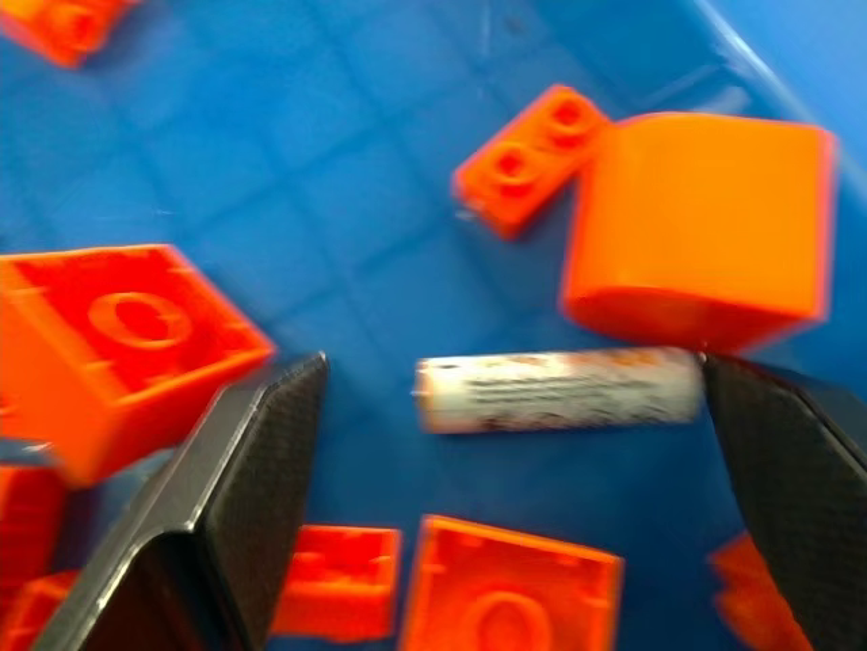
How far into the scene is the big orange block at <698, 224>, counting from the camera? Give it in centimeters. Roughly is fine. Digits only.
=> 8
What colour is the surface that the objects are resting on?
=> The surface is blue.
Next, the distance between the silver-grey battery at <558, 391> and the big orange block at <698, 224>. Give it in centimeters. Roughly is fine. Digits only.
=> 4
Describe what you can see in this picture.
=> Several orange toy bricks and a pale cylinder with printed markings lie on a blue surface with a grid of lines, with two dark gripper fingers reaching in from the sides.
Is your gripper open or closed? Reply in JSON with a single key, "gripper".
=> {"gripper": "open"}
